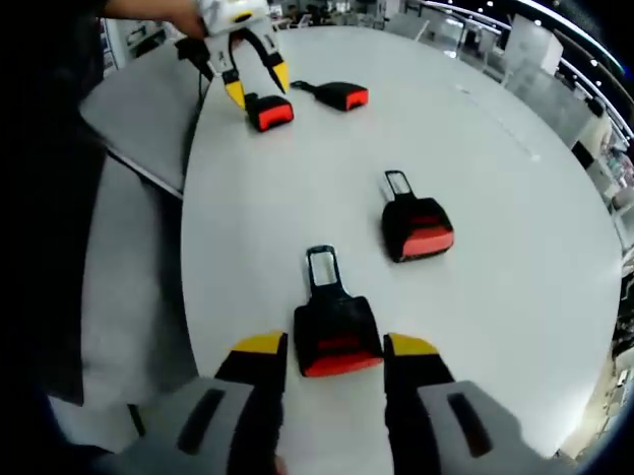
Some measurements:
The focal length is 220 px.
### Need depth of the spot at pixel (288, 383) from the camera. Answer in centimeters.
approx. 12.0cm

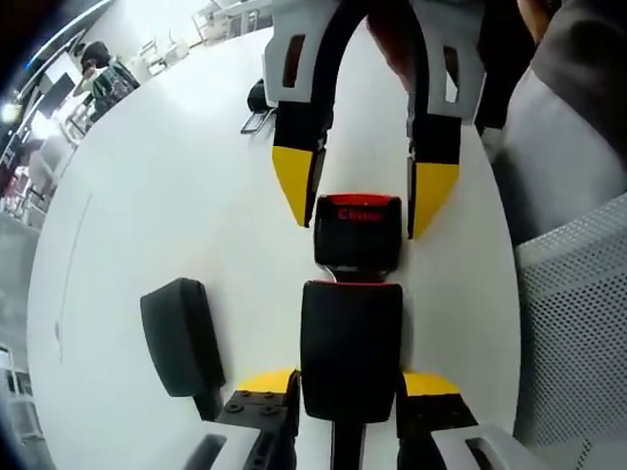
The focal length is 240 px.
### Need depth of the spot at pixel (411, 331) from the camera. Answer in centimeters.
approx. 12.6cm

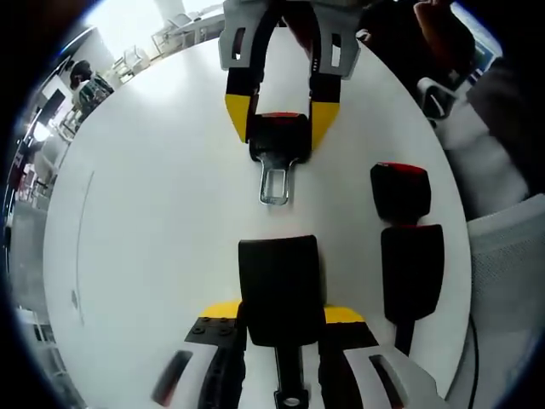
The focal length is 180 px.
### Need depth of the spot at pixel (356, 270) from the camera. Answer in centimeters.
approx. 12.8cm

